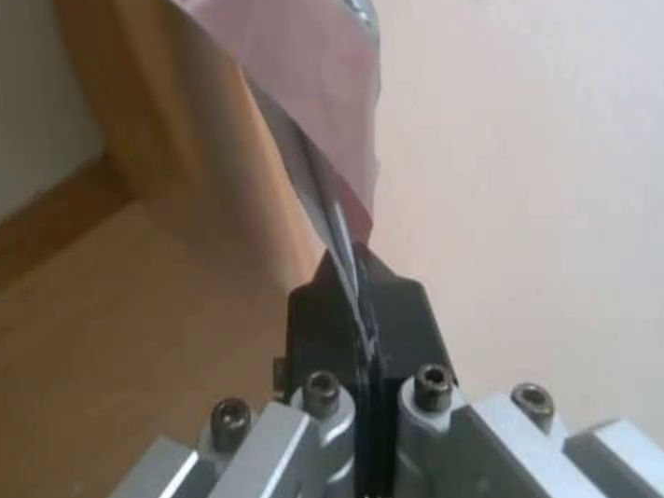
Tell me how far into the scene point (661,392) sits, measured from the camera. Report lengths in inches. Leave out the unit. 14.5
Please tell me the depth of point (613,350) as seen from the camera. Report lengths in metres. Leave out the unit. 0.380
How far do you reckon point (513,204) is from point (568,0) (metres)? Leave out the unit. 0.168
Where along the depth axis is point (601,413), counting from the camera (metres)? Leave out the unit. 0.372
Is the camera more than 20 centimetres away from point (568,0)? yes
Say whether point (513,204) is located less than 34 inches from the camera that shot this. yes
